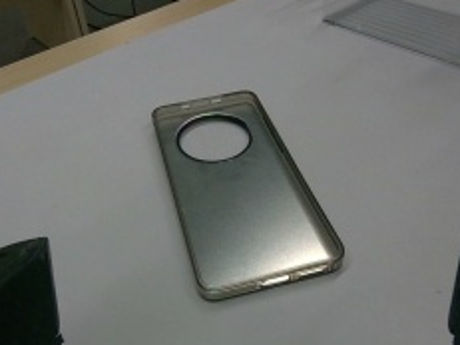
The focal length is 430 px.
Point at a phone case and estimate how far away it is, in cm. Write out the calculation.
Location: (245, 192)
Opposite edges: (175, 208), (302, 173)
Size in the image = sqrt((302 - 175)**2 + (208 - 173)**2) = 132 px
Physical size ~ 8.5 cm
Depth = focal length * physical size / size in the image = 430 * 8.5 / 132 = 27.7 cm
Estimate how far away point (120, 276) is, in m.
0.232
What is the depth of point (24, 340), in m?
0.082
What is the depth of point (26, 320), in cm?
8.3
